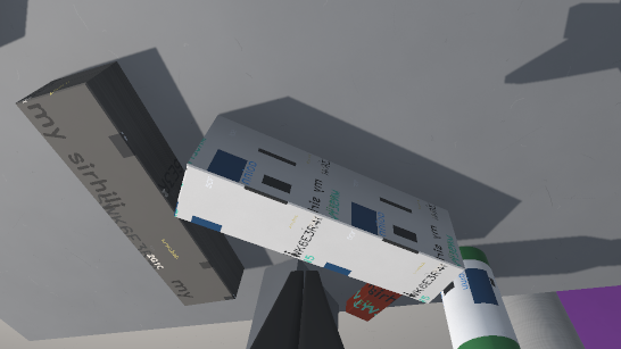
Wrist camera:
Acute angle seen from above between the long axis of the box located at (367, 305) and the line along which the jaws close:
56 degrees
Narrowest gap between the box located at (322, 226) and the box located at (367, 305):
4.0 centimeters
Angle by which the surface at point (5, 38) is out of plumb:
90 degrees
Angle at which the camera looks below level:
55 degrees
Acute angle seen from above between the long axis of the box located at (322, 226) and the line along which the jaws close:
26 degrees
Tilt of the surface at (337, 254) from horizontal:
0 degrees
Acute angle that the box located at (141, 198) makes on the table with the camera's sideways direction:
73 degrees
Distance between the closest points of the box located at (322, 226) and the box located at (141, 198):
1.7 centimeters
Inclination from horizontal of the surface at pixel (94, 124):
0 degrees
